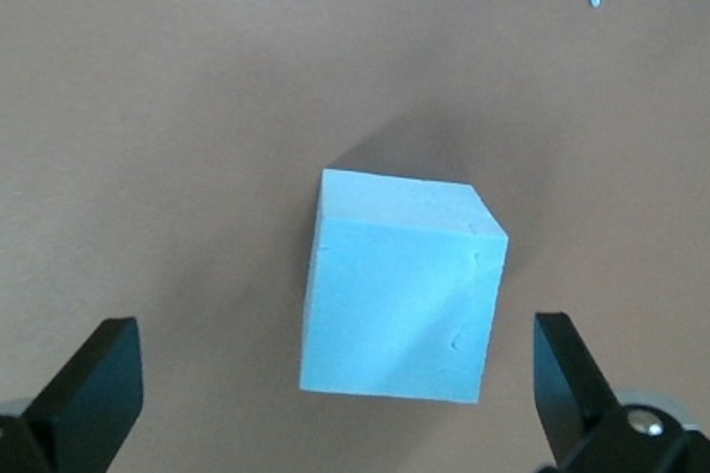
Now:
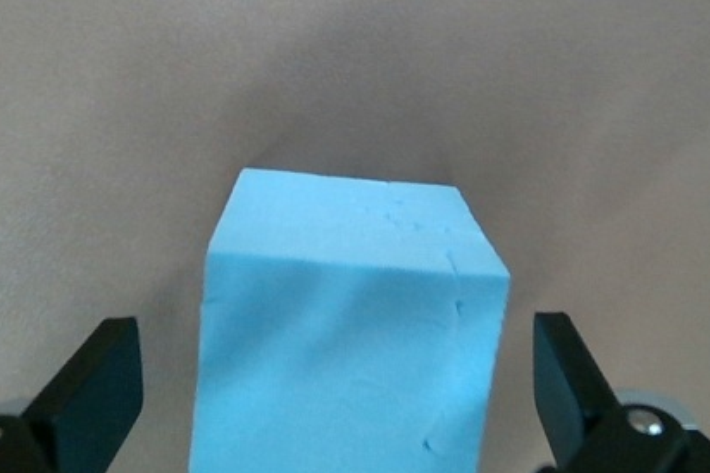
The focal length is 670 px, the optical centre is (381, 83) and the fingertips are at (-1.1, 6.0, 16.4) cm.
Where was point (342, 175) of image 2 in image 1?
[394, 175]
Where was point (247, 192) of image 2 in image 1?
[332, 184]
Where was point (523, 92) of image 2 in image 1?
[520, 120]
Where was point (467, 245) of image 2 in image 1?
[481, 220]
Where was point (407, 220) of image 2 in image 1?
[440, 204]
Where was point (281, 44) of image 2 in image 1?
[349, 78]
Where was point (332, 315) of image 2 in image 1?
[396, 258]
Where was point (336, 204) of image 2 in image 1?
[394, 193]
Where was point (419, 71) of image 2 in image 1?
[447, 103]
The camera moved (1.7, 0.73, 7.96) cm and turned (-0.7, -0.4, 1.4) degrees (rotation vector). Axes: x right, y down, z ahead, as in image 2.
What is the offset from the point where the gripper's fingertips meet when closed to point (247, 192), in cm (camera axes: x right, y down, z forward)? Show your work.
In image 1: (332, 184)
Lens distortion: small
Without the rotation = (332, 184) rotated by (0.7, 0.4, -1.4) degrees = (339, 177)
Parallax in x = 339 − 247 = 92 px
Pixels from centre = 339 − 381 = -42 px
Depth = (focal length × move right − pixels from centre × move ahead) / parallax = (670 × 1.7 − (-42) × 7.96) / 92 = (1139 − (-334.32)) / 92 = 1473.32 / 92 = 16.0 cm
Right of the camera = (x − centre x) × depth / focal length = (247 − 381) × 16.0 / 670 = -3.2 cm
Down from the camera = (y − centre y) × depth / focal length = (192 − 83) × 16.0 / 670 = 2.6 cm
Offset = (right, down, depth) − fingertips = (-3.2, 2.6, 16.0) − (-1.1, 6.0, 16.4) = (-2.1, -3.4, -0.4) cm
Between the fingers? no
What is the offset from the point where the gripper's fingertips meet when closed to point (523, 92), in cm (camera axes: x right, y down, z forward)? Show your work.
In image 1: (520, 120)
Lens distortion: small
Without the rotation = (520, 120) rotated by (0.7, 0.4, -1.4) degrees = (526, 108)
Parallax in y = 108 − 92 = 16 px
Pixels from centre = 108 − 83 = 25 px
Depth = (focal length × move down − pixels from centre × move ahead) / parallax = (670 × 0.73 − 25 × 7.96) / 16 = (489.1 − 199) / 16 = 290.1 / 16 = 18.1 cm
Right of the camera = (x − centre x) × depth / focal length = (523 − 381) × 18.1 / 670 = 3.8 cm
Down from the camera = (y − centre y) × depth / focal length = (92 − 83) × 18.1 / 670 = 0.2 cm
Offset = (right, down, depth) − fingertips = (3.8, 0.2, 18.1) − (-1.1, 6.0, 16.4) = (4.9, -5.8, 1.7) cm
Between the fingers? no
